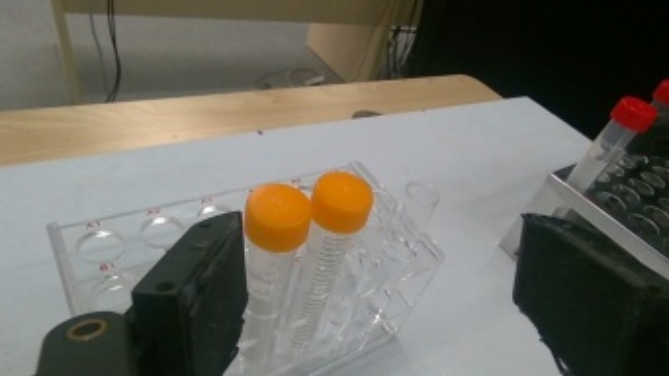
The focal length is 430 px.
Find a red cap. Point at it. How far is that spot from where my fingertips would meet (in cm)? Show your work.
Where the fingertips would meet: at (375, 242), depth ≈ 11.2 cm
Red cap: at (632, 112), depth ≈ 24.2 cm
Ahead = object depth - fingertip depth = 24.2 - 11.2 = 13.0 cm
Right of the fingertips ≈ 15.9 cm
Down from the fingertips ≈ -7.2 cm
Distance = √(ahead² + right² + down²) = √(13.0² + 15.9² + (-7.2)²) = 21.8 cm
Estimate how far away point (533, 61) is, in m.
1.150
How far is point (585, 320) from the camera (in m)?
0.079
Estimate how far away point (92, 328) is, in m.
0.066
